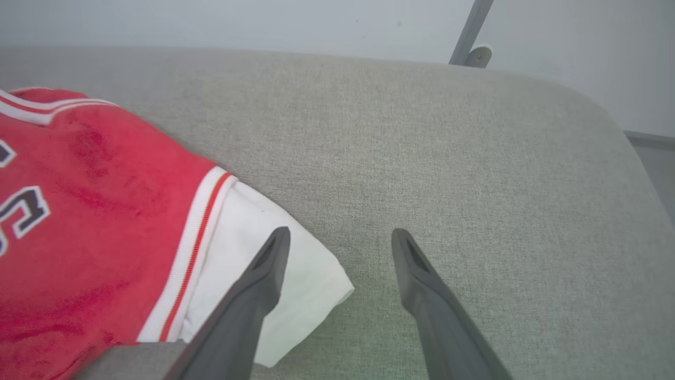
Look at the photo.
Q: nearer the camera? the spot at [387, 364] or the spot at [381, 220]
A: the spot at [387, 364]
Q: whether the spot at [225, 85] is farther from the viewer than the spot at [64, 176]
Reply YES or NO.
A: YES
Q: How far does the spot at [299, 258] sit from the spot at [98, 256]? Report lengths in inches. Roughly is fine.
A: 4 inches
